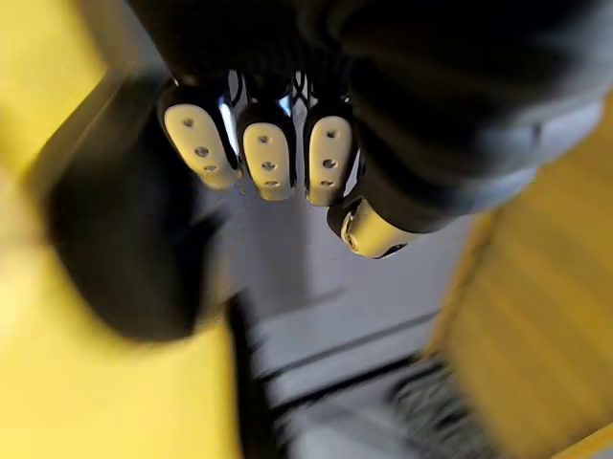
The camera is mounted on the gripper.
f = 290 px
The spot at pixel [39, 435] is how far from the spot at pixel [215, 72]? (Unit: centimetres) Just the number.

12.0

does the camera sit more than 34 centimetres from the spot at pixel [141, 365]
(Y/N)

N

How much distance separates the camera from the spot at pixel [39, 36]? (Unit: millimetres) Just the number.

135

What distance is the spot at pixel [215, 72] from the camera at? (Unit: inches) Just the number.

2.7

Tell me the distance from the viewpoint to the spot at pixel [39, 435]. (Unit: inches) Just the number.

3.4

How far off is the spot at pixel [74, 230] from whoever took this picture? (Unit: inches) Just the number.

4.4

